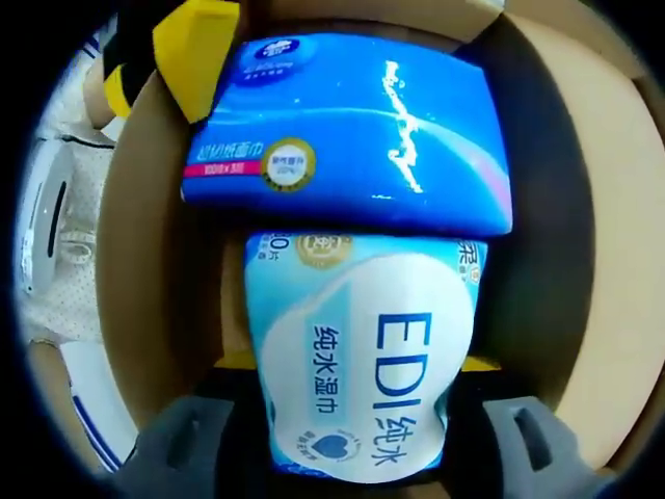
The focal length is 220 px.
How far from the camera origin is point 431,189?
69 mm

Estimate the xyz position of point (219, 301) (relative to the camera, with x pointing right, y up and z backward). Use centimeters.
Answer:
(-8.3, -3.1, -11.8)

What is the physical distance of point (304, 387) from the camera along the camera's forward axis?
6.2cm

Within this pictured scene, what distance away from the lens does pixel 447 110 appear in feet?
0.220

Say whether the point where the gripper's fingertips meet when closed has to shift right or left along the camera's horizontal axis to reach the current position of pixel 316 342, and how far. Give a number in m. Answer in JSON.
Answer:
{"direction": "left", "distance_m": 0.022}

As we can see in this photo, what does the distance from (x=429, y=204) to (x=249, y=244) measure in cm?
6.4

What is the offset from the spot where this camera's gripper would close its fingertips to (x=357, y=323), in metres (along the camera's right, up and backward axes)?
(-0.009, 0.034, 0.064)

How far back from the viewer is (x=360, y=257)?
2.61 inches

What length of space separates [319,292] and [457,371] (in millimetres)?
57

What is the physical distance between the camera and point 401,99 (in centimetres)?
6.6

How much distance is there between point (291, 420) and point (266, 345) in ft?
0.106

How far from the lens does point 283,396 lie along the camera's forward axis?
0.062m

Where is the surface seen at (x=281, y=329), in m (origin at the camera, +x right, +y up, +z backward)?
(-0.022, -0.024, -0.064)

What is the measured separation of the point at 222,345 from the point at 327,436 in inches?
3.76

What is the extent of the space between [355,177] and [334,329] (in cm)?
4.8

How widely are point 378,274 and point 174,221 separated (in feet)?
0.296

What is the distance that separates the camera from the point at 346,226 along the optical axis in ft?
0.254

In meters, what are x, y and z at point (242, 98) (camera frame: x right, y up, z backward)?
(-0.043, 0.061, -0.062)

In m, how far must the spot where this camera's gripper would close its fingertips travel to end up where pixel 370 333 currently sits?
0.071

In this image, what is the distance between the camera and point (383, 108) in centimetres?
6.5

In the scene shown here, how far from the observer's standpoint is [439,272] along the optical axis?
6.6 centimetres
